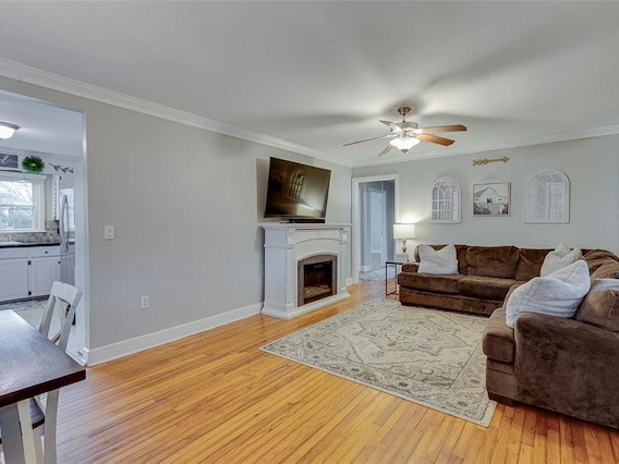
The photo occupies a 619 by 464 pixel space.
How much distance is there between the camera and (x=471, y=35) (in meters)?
2.08

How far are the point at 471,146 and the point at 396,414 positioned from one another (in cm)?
438

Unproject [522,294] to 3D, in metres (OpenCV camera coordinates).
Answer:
(1.50, 0.44, 2.29)

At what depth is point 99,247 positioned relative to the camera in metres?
2.92

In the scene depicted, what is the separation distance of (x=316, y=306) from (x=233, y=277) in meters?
1.29

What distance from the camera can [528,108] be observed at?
11.3ft

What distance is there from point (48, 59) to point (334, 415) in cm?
320

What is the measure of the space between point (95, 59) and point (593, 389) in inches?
155

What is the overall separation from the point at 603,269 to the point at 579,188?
202 centimetres

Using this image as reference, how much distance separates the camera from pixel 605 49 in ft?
7.42

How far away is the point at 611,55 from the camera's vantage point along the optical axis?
7.69 ft

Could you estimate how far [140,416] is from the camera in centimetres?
209

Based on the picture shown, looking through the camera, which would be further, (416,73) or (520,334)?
(416,73)

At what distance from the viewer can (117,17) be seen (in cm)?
190

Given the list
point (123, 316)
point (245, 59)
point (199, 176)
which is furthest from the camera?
point (199, 176)

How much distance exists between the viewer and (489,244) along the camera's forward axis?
16.7 feet

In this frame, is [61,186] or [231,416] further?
[61,186]

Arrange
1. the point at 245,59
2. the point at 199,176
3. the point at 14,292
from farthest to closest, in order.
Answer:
the point at 14,292 > the point at 199,176 > the point at 245,59

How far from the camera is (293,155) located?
5.09 meters

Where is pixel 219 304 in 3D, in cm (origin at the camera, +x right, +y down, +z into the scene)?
(-109, 88, 395)

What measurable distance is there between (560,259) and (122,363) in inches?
192

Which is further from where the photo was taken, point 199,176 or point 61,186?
point 61,186

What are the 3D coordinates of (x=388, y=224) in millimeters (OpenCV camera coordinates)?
(2033, -183, 8383)
